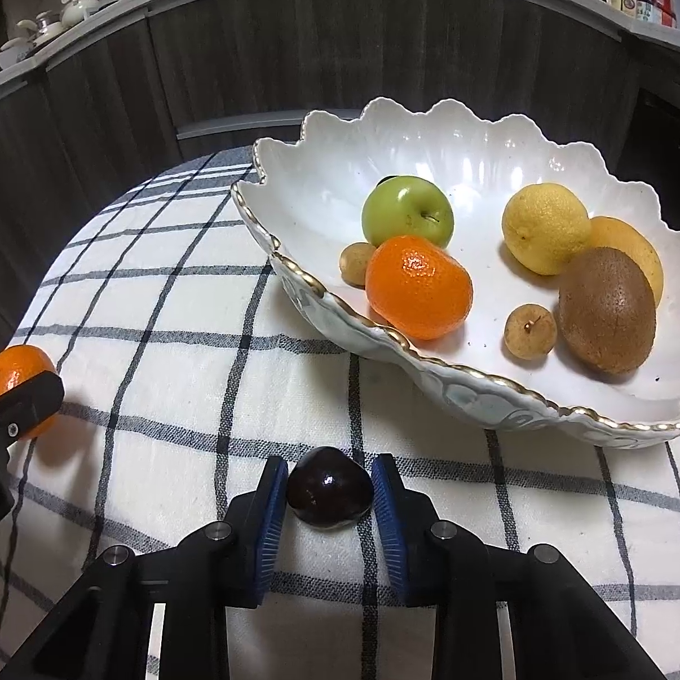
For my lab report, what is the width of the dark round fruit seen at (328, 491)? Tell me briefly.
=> About 2.9 cm across.
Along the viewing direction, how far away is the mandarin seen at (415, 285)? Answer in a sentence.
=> It's about 12.9 cm away.
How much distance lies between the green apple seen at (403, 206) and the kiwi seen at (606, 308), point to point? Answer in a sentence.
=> I'd say 10.7 cm.
